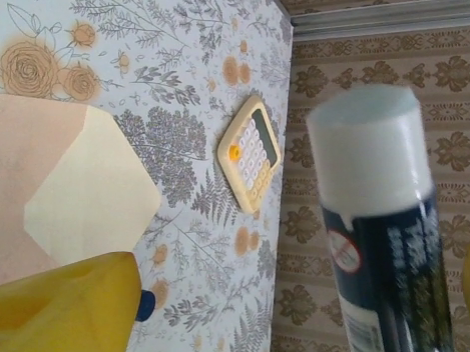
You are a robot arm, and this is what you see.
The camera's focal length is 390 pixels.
Would you disagree or agree with calling it a mistake to say the peach envelope is left of the gripper from the camera's view?
A) disagree B) agree
-> A
If I crop the image to keep only what lies right of the gripper, will the peach envelope still be in the crop?
A) no B) yes
-> A
